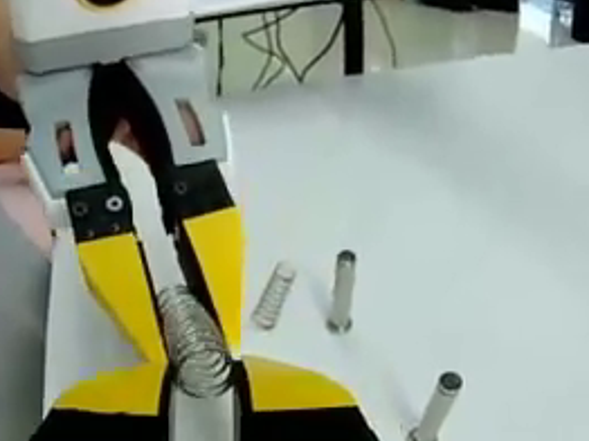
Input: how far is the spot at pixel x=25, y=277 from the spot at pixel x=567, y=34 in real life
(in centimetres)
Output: 492.2 centimetres
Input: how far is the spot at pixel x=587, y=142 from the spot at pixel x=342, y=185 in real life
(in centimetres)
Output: 33.5 centimetres
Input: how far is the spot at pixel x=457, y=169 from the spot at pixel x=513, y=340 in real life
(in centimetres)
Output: 21.9 centimetres
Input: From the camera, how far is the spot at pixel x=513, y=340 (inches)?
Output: 11.3 inches
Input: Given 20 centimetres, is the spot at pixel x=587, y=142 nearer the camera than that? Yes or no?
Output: No
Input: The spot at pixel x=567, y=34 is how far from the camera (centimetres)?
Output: 386.0 centimetres
